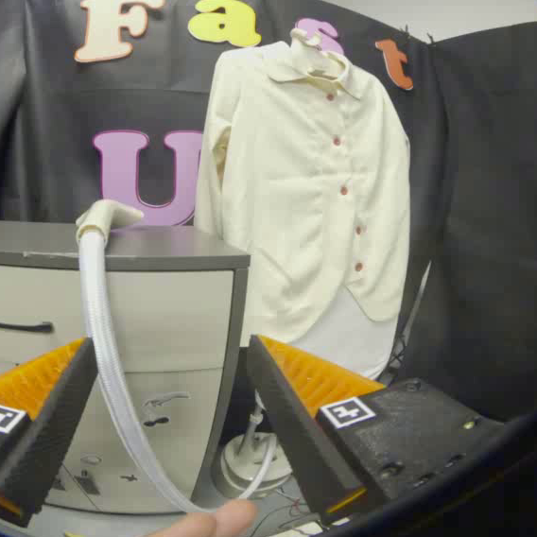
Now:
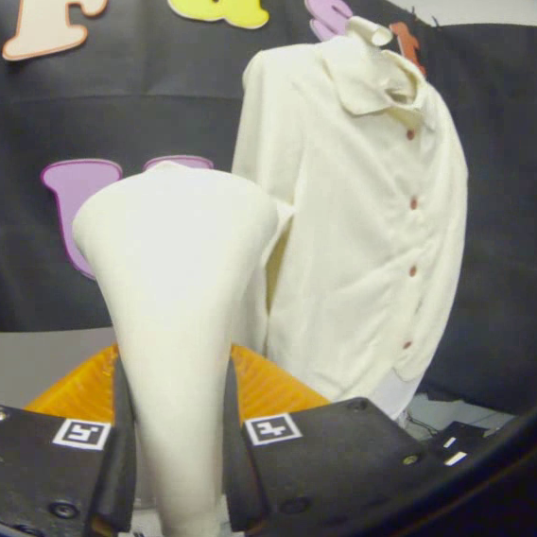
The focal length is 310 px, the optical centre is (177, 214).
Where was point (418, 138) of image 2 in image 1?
[337, 100]
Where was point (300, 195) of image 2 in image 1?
[235, 118]
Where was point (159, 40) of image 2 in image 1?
[180, 54]
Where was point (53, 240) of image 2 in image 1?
[92, 188]
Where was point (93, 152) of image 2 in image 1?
[129, 126]
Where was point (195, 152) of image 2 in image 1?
[201, 131]
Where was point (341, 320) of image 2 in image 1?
[273, 206]
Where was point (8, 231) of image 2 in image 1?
[62, 176]
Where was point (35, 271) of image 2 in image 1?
[75, 209]
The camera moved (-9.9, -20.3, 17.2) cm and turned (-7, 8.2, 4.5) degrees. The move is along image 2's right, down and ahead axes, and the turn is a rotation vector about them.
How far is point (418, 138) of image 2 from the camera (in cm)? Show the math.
Match in image 1: (337, 100)
Lens distortion: too large to triangulate
Depth by eye ≈ 29.2 cm
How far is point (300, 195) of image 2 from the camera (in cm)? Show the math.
Match in image 1: (235, 118)
Lens distortion: too large to triangulate
Depth by eye ≈ 25.0 cm
